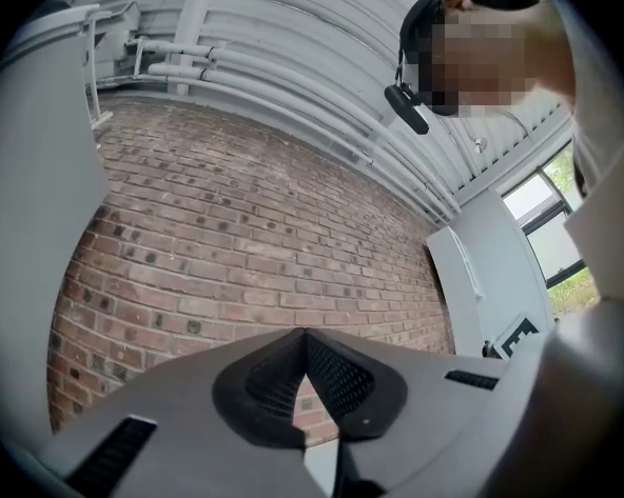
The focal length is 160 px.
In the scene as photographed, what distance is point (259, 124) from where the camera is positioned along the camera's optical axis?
1009mm

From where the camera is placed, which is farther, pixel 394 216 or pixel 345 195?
pixel 394 216

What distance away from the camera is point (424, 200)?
1.841 metres

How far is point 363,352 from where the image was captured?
0.239ft

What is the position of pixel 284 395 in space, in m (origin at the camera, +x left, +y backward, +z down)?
(0.017, -0.079, 0.093)

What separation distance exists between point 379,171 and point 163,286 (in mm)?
1836

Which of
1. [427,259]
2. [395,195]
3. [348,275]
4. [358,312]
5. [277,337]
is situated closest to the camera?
[277,337]

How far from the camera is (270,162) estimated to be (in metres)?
0.842

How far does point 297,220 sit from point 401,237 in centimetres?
97.8

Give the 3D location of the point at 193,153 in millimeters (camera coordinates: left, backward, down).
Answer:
(584, -602, -477)

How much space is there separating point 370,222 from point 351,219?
201 millimetres

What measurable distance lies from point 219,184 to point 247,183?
128mm

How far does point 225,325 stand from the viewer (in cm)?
40.4

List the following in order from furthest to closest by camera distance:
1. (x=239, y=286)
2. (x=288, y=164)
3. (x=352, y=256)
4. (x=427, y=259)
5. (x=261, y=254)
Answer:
(x=427, y=259), (x=288, y=164), (x=352, y=256), (x=261, y=254), (x=239, y=286)

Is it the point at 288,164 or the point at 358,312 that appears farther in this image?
the point at 288,164

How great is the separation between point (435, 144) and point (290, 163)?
1.952 metres

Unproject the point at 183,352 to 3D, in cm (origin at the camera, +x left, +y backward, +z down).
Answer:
(34.6, -31.2, 28.1)

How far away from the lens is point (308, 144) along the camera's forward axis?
3.964 ft

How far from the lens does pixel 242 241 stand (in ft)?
1.813

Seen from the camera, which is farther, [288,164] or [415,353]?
[288,164]

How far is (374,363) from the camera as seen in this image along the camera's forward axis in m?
0.062

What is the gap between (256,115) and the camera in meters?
1.010

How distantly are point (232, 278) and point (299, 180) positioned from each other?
2.227 feet
